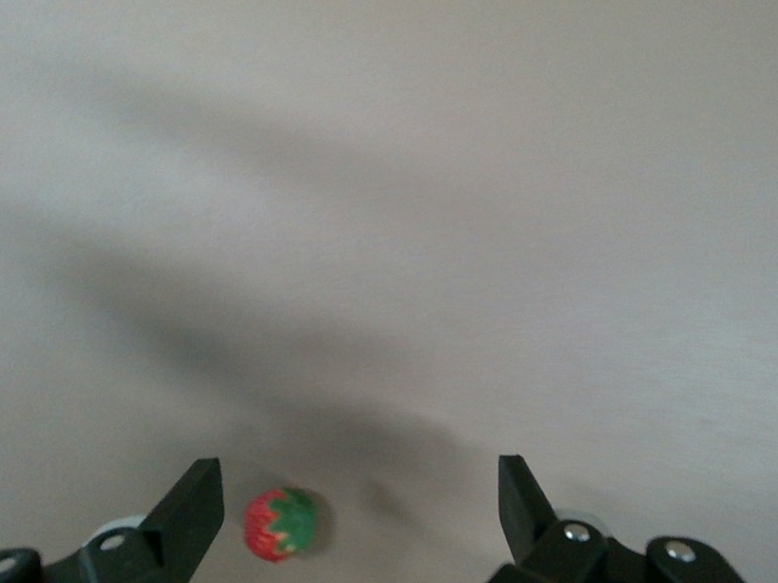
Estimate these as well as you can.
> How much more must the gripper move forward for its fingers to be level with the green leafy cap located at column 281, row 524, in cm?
4.6
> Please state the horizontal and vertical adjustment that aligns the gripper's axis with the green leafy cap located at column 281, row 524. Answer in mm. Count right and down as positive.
(-40, 52)
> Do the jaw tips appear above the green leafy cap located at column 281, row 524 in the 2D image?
yes
